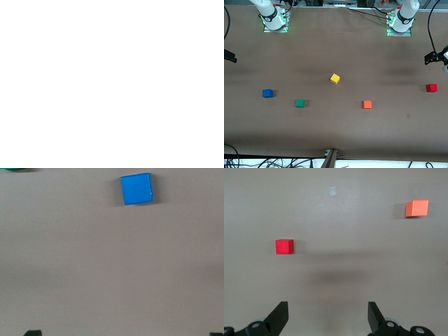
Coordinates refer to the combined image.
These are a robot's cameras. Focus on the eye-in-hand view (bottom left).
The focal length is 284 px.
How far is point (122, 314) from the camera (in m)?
0.61
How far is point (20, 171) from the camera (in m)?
0.54
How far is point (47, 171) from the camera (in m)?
0.54
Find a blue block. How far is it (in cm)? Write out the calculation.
Location: (135, 189)
Opposite edges: (121, 192), (153, 187)
Span in pixels = √((153 - 121)² + (192 - 187)²) = 32 px
Actual span ≈ 5.7 cm
Distance from the camera = focal length · actual span / span in pixels = 284 · 5.7 / 32 = 50.6 cm
